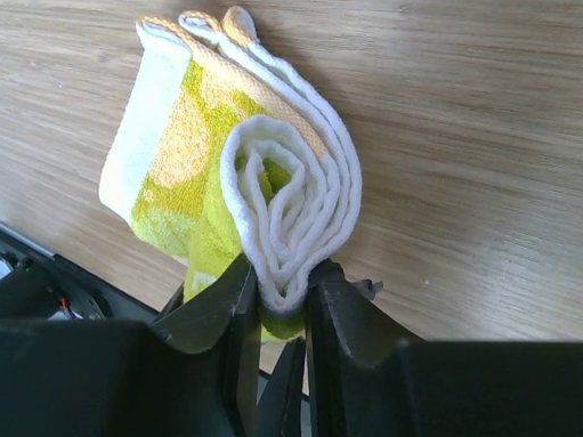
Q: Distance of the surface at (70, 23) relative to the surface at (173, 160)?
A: The distance is about 3.3 in.
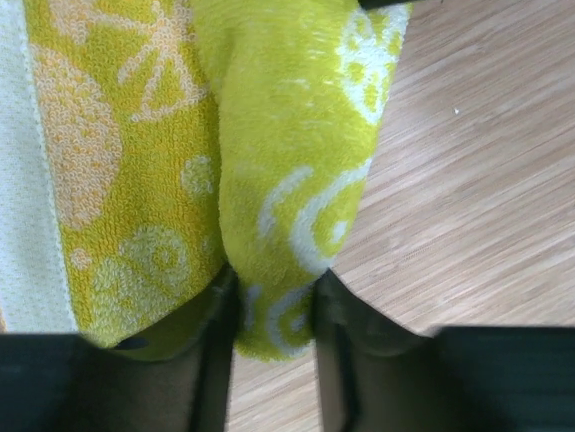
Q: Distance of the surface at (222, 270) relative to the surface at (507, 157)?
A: The distance is about 4.8 in.
